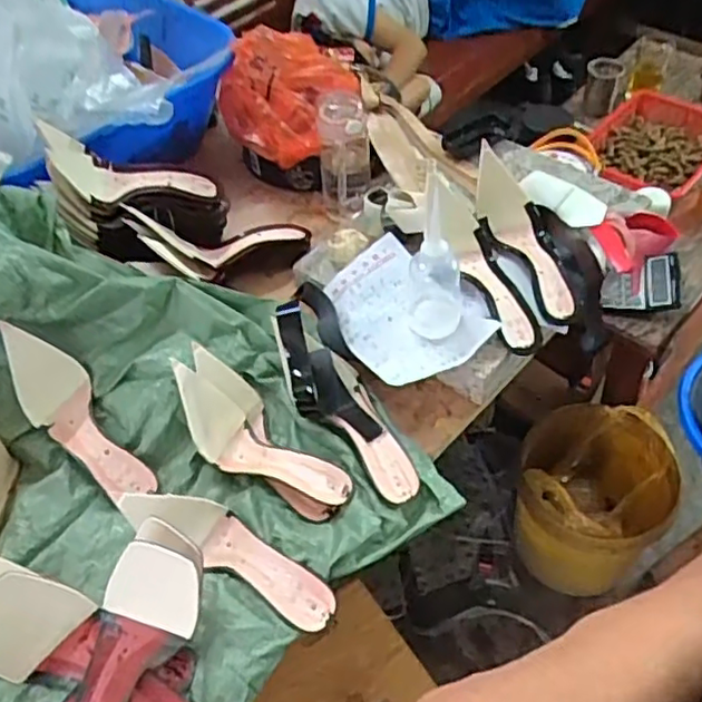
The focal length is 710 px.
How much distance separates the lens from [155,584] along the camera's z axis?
0.608 metres

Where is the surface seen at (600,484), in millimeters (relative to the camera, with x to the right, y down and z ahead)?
(491, 263, 1408)

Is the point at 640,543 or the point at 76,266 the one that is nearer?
the point at 76,266

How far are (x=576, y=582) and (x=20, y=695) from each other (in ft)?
3.411

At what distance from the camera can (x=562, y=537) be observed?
1.216 m

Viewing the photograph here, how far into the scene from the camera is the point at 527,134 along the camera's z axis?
129.9 centimetres

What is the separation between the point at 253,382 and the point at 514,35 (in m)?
1.798

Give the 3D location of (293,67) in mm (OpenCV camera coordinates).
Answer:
(-85, -421, 1059)

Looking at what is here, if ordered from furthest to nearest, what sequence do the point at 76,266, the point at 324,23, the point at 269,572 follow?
the point at 324,23 > the point at 76,266 > the point at 269,572

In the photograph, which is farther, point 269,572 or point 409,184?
point 409,184

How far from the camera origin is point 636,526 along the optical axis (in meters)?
1.255

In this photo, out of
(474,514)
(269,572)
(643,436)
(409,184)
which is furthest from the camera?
(474,514)

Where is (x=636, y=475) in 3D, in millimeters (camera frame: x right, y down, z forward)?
(545, 237, 1362)

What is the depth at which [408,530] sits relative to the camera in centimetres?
74.1

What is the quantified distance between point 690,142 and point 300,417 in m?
1.100

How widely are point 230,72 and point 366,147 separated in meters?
0.254

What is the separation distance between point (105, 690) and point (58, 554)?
160 millimetres

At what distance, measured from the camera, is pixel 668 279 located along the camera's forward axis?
3.989 feet

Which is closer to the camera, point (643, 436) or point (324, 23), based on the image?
point (643, 436)

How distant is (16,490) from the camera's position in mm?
788

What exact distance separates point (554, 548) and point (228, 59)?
97.8 centimetres

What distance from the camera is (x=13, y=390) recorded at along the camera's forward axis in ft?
2.603

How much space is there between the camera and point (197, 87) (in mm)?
1089
